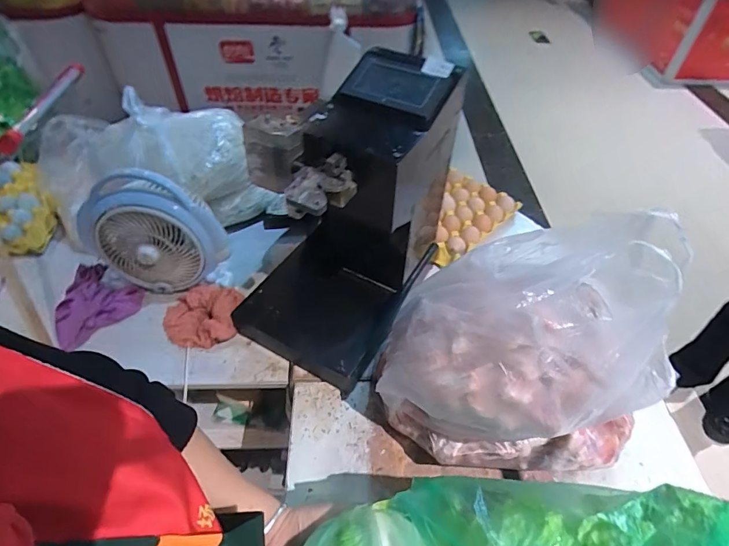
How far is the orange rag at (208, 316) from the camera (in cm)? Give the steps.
Edge pixels: (162, 323), (233, 323)
Actual span: about 13.3 cm
Apparent span = 233 - 162 = 71 px
Focal length: about 430 px
Distance from the camera = focal length * actual span / apparent span = 430 * 13.3 / 71 = 80.5 cm
